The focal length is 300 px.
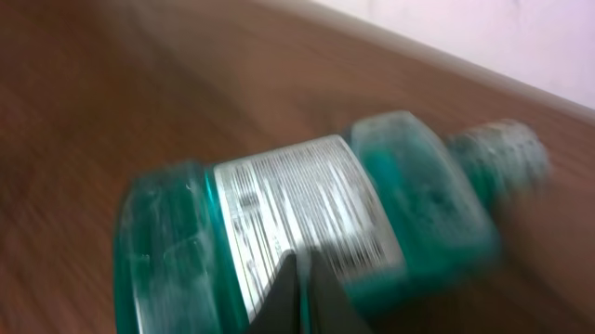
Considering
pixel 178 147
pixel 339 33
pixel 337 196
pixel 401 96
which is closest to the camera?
pixel 337 196

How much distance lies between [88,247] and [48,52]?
0.637 feet

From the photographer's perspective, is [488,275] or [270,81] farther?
[270,81]

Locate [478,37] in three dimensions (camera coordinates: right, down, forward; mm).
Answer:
(121, -85, 197)

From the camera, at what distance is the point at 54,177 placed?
0.547ft

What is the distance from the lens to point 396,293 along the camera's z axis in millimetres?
99

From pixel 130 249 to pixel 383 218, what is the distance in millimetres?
88

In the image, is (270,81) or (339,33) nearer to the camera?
(270,81)

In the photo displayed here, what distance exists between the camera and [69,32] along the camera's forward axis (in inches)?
10.28

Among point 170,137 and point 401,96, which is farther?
point 401,96

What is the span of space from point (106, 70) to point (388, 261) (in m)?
0.24

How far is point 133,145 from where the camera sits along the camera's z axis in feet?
0.59

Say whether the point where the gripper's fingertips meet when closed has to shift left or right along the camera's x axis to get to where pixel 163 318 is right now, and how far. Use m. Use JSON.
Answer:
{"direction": "left", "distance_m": 0.039}

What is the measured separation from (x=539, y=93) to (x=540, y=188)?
77 millimetres

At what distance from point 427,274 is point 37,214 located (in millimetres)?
183

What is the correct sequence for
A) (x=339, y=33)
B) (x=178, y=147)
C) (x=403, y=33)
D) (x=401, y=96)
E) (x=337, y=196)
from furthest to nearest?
(x=339, y=33) > (x=403, y=33) > (x=401, y=96) > (x=178, y=147) > (x=337, y=196)

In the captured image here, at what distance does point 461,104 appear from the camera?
20.0 centimetres

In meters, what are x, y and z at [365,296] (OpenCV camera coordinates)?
(0.022, 0.041, 0.094)

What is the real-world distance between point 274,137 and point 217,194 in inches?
3.07

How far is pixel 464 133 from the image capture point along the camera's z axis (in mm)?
184

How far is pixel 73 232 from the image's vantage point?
147 millimetres

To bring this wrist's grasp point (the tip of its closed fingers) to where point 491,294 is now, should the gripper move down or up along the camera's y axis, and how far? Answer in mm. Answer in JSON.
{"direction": "down", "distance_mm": 20}

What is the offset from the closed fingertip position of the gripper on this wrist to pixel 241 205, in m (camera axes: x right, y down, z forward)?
(-0.019, -0.021, 0.013)

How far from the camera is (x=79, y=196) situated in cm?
15.9

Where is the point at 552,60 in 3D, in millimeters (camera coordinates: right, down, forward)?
(156, -64, 181)

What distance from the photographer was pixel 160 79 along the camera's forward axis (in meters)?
0.22

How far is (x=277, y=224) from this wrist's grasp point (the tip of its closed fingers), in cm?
1.8
